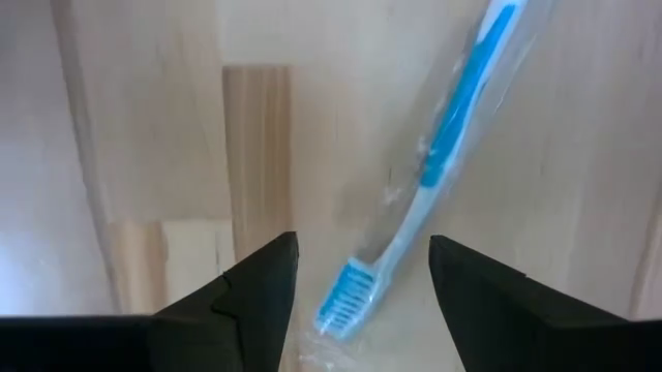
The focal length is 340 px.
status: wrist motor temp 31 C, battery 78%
**Question:** In the tool frame, what is the left/right and up/down move toward the wrapped blue-and-white toothbrush near (455, 124)?
**Answer:** Needs 3.0 cm to the right and 3.8 cm up to point at the wrapped blue-and-white toothbrush near (455, 124).

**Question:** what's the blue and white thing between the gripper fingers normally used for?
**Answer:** Brushing teeth.

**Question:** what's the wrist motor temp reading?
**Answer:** 31 C

**Question:** Tell me the along-axis distance from the gripper's tips to the wrapped blue-and-white toothbrush near (455, 124).
**Answer:** Estimated 1.3 cm.

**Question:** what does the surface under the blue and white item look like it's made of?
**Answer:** It looks like wood, with pale planks or blocks joined together.

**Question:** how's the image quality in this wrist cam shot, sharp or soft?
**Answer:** The image is fairly soft and a bit blurry.

